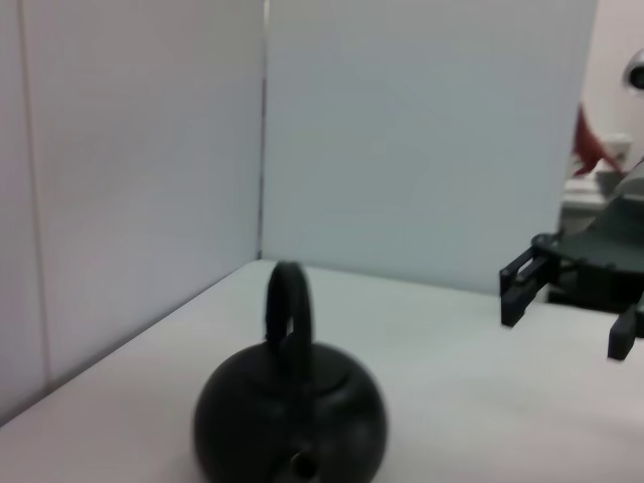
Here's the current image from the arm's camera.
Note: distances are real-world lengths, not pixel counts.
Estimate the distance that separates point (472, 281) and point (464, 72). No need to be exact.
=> 269mm.
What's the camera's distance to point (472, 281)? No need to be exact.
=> 820mm.
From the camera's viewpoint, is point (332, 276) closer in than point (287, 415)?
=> No.
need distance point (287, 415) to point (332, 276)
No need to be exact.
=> 487mm.
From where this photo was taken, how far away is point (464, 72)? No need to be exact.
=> 749mm.
